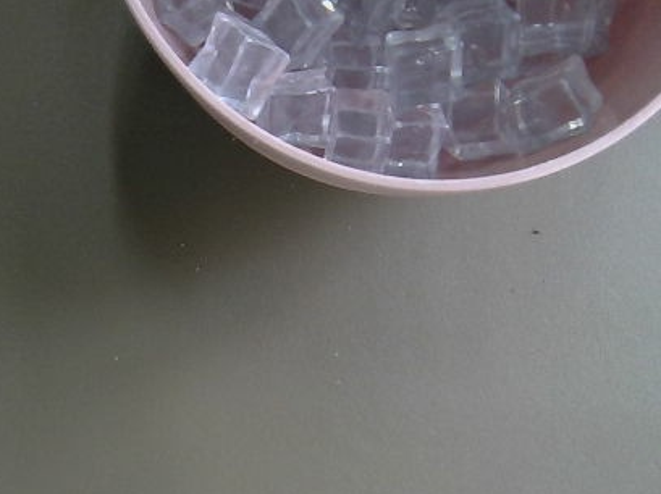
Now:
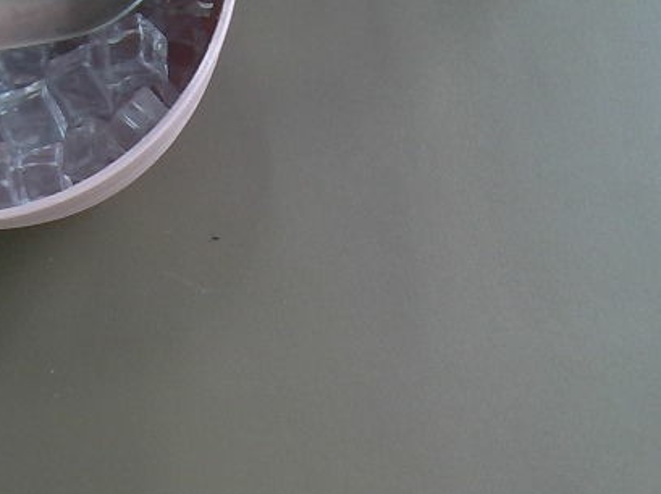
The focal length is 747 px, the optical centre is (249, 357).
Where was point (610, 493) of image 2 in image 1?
out of view
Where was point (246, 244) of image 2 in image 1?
[567, 244]
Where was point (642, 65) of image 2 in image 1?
out of view
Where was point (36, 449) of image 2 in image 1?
[306, 437]
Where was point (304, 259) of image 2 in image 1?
[627, 270]
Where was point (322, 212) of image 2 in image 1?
[654, 222]
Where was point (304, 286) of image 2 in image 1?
[623, 301]
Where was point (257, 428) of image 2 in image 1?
[550, 448]
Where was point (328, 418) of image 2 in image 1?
[627, 449]
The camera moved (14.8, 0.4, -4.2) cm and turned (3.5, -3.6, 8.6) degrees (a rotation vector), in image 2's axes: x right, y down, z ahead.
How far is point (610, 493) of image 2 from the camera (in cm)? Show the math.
Same point in image 1: out of view, so can't triangulate
Depth ≈ 33.9 cm
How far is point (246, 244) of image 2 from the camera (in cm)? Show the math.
Same point in image 1: (567, 244)
Lens distortion: small
With the camera's turn undone = (567, 244) rotated by (-3.5, 3.6, -8.6) degrees = (603, 237)
Shift in x = 603 - 246 = 357 px
Pixels from centre = 603 - 249 = 354 px
Depth = (focal length * move right - pixels from centre * move ahead) / shift = (747 * 14.8 - 354 * (-4.2)) / 357 = (11055.6 - (-1486.8)) / 357 = 12542.4 / 357 = 35.1 cm
